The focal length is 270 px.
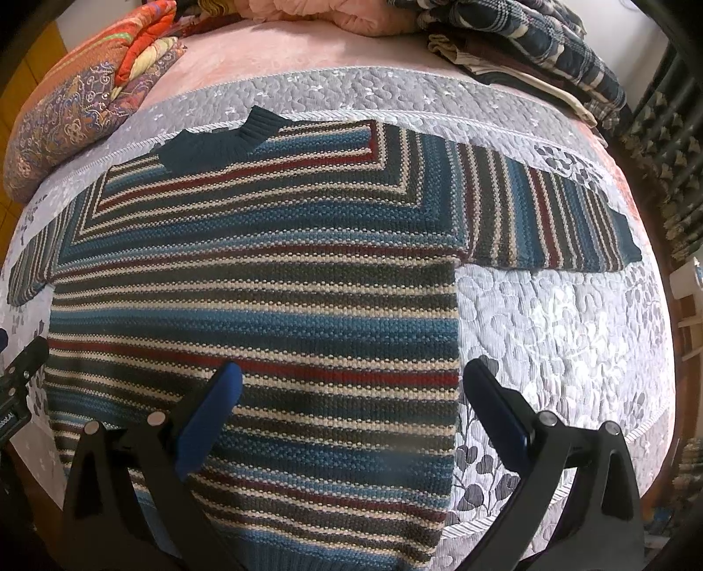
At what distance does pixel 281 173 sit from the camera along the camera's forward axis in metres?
0.25

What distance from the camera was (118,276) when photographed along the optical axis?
21.7 cm

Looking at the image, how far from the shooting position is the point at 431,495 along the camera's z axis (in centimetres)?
15.2

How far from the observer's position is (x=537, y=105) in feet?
1.18

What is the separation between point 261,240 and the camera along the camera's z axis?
23.2 cm

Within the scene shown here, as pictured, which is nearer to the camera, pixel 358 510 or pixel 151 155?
pixel 358 510

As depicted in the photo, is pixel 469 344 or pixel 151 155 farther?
pixel 151 155

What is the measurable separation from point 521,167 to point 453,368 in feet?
0.87

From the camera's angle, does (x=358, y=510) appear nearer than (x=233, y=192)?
Yes

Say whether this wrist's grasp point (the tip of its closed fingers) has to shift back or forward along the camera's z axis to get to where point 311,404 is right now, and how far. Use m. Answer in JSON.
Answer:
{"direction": "forward", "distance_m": 0.060}

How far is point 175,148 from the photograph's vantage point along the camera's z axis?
0.28 metres

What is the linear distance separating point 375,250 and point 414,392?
120 mm

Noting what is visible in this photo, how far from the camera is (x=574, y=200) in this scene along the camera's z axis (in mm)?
259

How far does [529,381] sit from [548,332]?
2.21 inches

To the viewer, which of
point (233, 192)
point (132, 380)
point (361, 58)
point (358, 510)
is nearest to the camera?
point (358, 510)

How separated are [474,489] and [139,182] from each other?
520mm

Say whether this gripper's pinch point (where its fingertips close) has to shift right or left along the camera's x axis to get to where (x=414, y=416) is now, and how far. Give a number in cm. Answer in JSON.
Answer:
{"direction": "right", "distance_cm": 4.6}

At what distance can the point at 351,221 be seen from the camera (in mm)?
234

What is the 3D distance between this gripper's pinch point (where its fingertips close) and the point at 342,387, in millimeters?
75

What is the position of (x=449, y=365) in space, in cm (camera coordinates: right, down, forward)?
(7.7, 5.9, 19.8)

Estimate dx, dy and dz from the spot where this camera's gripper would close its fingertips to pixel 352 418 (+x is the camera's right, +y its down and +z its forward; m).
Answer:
(-0.001, 0.059, 0.056)

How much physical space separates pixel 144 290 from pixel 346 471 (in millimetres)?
247

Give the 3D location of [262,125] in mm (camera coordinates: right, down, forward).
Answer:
(-108, -201, 274)

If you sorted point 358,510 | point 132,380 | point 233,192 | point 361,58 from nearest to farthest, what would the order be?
point 358,510 → point 132,380 → point 233,192 → point 361,58

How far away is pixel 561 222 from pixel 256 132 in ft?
1.25

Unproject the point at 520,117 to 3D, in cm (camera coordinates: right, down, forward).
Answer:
(29.6, -30.4, 33.3)

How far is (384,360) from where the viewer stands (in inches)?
7.92
